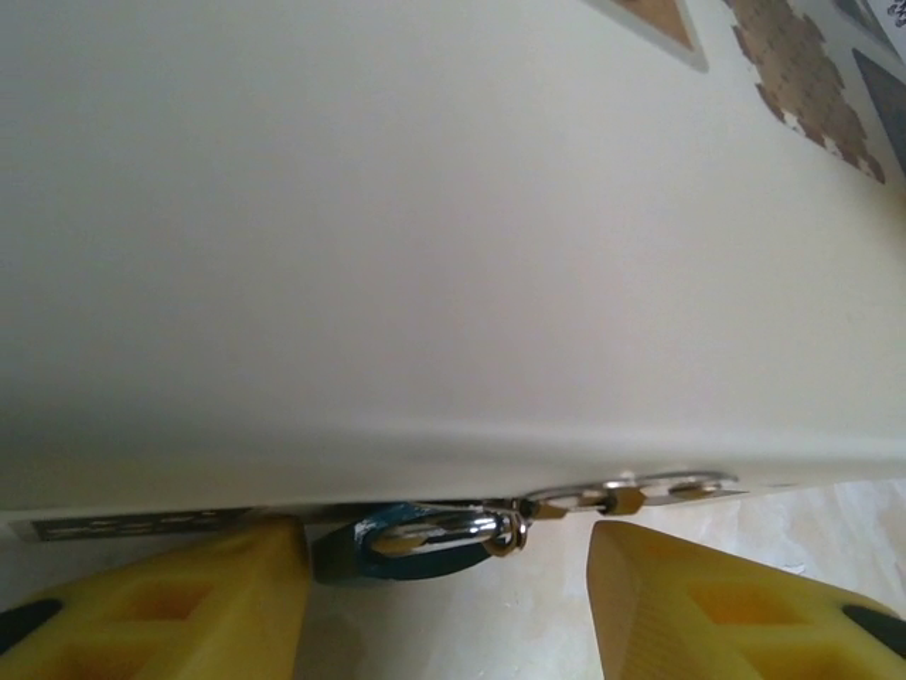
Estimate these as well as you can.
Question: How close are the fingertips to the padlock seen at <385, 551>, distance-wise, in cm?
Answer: 1.2

